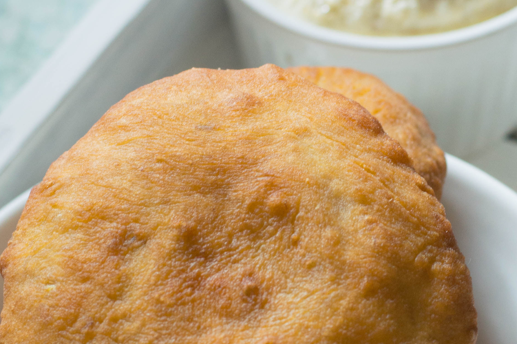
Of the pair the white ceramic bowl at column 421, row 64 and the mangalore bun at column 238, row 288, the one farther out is the white ceramic bowl.
